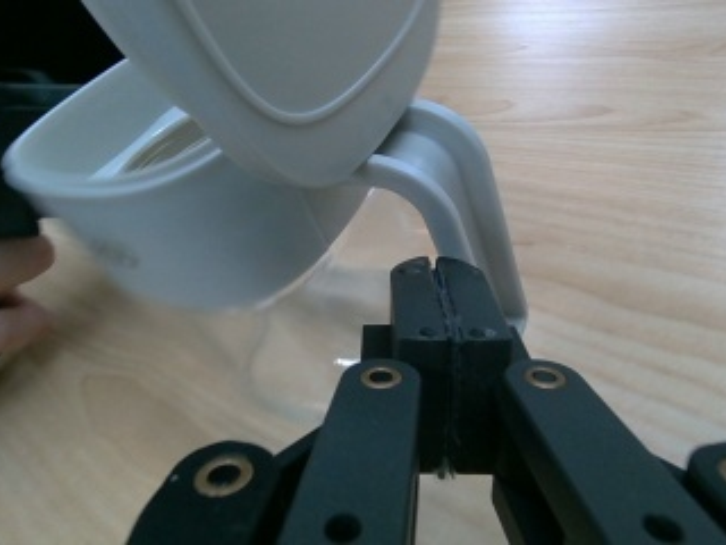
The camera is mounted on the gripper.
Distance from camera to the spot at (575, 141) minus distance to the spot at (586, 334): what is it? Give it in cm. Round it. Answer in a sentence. The distance from the camera to the spot at (575, 141) exceeds that to the spot at (586, 334) by 7 cm.
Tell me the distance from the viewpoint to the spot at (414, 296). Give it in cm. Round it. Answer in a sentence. The estimated depth of the spot at (414, 296) from the camera is 9 cm.
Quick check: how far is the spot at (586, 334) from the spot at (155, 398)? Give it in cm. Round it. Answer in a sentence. As the crow flies, the spot at (586, 334) to the spot at (155, 398) is 16 cm.
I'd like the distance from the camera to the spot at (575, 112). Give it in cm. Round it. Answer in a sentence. The z-distance from the camera to the spot at (575, 112) is 24 cm.
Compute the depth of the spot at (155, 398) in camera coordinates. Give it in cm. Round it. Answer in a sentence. The estimated depth of the spot at (155, 398) from the camera is 20 cm.
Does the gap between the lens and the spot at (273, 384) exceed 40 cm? No.
